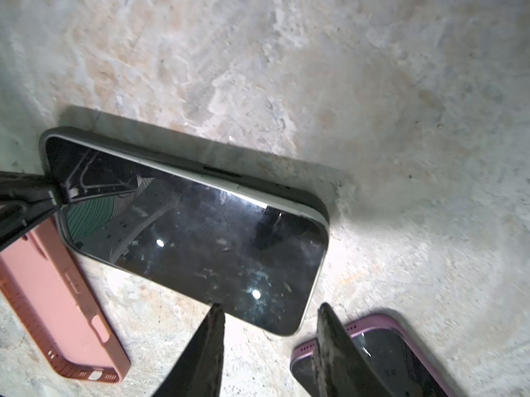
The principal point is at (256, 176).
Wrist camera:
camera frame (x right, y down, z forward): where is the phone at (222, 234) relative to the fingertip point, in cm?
(-2.2, -2.5, 2.4)
